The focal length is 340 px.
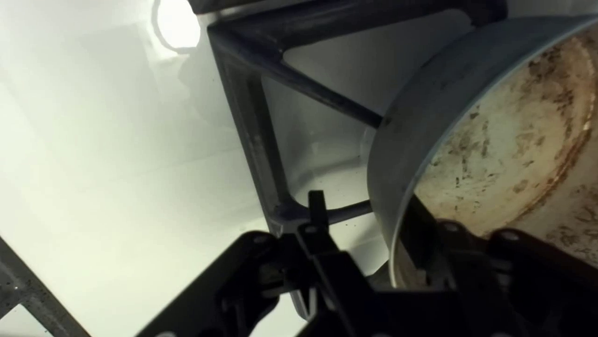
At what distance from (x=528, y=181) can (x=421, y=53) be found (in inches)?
4.21

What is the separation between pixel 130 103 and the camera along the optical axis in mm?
172

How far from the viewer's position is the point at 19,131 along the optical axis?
0.168 m

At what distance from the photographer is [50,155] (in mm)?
177

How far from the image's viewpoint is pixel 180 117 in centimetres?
18.0

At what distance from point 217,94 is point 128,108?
4.5 centimetres

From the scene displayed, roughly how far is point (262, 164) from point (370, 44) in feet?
0.292

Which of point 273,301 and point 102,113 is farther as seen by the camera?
point 102,113

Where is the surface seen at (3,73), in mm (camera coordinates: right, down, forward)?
(-134, -44, 154)

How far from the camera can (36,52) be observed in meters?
0.152

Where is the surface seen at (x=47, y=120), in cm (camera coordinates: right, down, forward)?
(-12.4, -2.5, 16.8)

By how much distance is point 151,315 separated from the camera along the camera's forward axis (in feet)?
0.814

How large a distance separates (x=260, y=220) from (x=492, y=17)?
17.5cm

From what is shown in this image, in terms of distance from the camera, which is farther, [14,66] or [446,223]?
[14,66]

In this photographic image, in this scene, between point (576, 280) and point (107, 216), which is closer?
point (576, 280)

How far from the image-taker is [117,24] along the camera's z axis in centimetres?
15.3

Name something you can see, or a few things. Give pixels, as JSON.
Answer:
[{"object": "pot wall", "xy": [402, 136]}]

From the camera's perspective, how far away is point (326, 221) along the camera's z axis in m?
0.135
